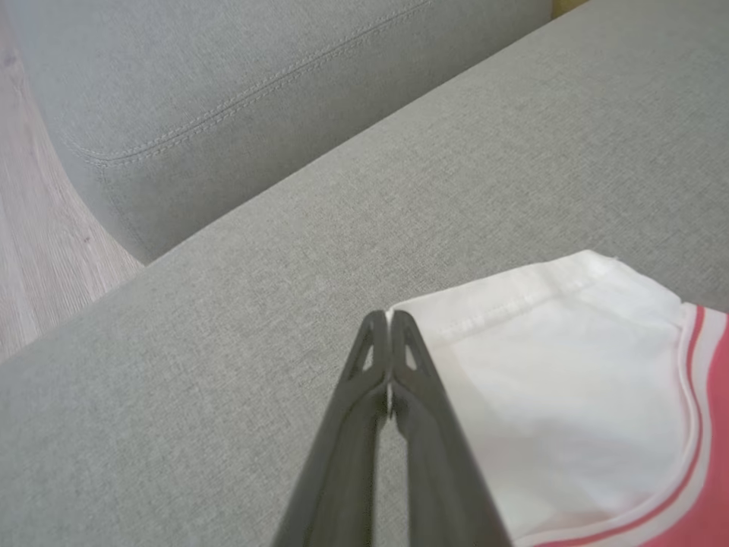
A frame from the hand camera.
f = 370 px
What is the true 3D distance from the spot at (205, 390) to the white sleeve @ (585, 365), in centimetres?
17.1 centimetres

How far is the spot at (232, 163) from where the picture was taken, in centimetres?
It's roughly 33.9 centimetres from the lens.

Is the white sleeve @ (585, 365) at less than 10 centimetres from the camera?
no

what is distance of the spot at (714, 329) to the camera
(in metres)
About 0.142 metres from the camera.

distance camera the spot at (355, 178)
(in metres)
0.229 metres or so.

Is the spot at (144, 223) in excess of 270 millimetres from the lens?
yes

